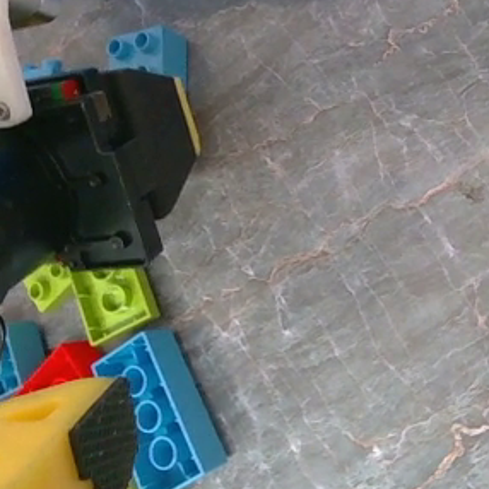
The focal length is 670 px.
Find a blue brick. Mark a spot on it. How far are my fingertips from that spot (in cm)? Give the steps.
Where the fingertips would meet: at (348, 408), depth ≈ 9.3 cm
Blue brick: at (159, 409), depth ≈ 27.7 cm
Forward = object depth − fingertip depth = 27.7 − 9.3 = 18.4 cm
Right of the fingertips ≈ -7.8 cm
Down from the fingertips ≈ 7.0 cm
Straight-line distance = √(forward² + right² + down²) = √(18.4² + (-7.8)² + 7.0²) = 21.2 cm
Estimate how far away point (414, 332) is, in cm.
26.5
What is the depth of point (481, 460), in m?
0.25
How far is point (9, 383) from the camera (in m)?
0.31
